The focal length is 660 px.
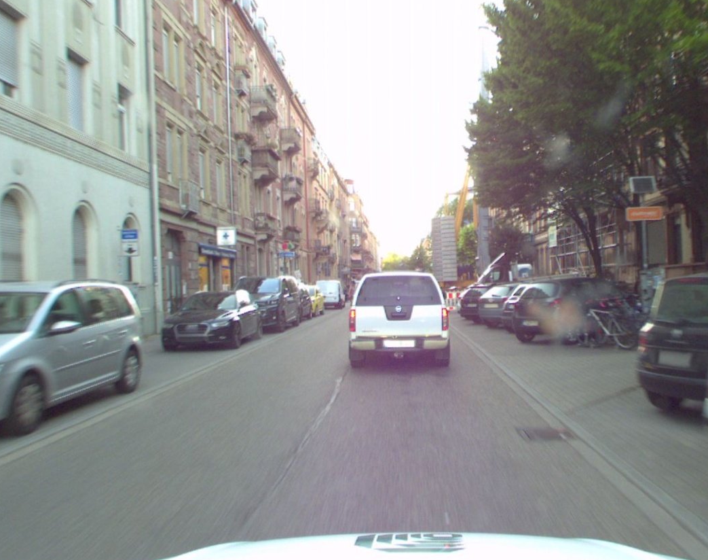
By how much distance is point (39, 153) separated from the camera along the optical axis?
49.8ft

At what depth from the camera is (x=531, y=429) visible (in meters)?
6.88

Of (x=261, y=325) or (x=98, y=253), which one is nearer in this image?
(x=98, y=253)

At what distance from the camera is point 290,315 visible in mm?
23051

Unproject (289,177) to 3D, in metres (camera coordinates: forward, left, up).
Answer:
(46.08, 4.37, 7.00)

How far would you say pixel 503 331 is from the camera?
19.2 metres

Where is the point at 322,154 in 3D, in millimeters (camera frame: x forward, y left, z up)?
(68283, 3161, 12734)

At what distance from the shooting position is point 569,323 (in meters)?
14.9

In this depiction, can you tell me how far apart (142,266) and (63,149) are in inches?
211

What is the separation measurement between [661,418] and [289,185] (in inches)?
1616

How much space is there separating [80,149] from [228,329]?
5983 millimetres

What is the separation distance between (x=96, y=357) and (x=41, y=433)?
1765 mm

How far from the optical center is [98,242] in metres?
18.0

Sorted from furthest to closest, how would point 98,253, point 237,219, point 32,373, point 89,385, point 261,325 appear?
point 237,219
point 261,325
point 98,253
point 89,385
point 32,373

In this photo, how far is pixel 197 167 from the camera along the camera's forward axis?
88.4 feet

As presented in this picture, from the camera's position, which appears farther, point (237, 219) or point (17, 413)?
point (237, 219)

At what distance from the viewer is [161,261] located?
2212 cm

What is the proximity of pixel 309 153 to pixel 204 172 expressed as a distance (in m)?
32.2

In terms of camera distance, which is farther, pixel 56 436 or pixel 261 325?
pixel 261 325

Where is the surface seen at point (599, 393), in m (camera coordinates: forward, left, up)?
(8.42, -3.22, -1.46)

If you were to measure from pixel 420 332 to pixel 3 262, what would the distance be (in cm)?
904

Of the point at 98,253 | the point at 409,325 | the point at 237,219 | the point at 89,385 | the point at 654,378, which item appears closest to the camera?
the point at 654,378

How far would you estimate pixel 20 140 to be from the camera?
47.7 feet
